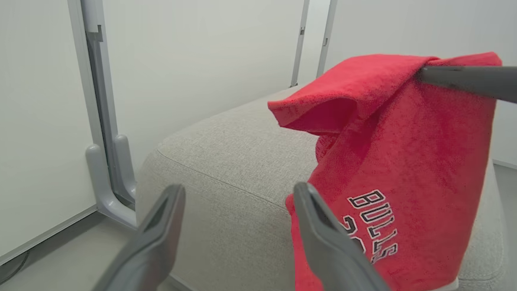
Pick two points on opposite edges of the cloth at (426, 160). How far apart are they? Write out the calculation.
Actual size: about 16.1 cm
Endpoints: (369, 56), (468, 238)
Size in pixels = sqrt((468 - 369)^2 + (238 - 56)^2) = 207 px
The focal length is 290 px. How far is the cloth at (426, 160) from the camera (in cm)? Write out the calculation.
Depth = focal length * actual size / size in pixels = 290 * 16.1 / 207 = 22.6 cm
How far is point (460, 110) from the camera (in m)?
0.197
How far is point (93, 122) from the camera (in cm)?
66.3
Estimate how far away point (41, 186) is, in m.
0.602
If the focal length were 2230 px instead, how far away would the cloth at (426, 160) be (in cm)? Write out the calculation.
Depth = focal length * actual size / size in pixels = 2230 * 16.1 / 207 = 173.4 cm
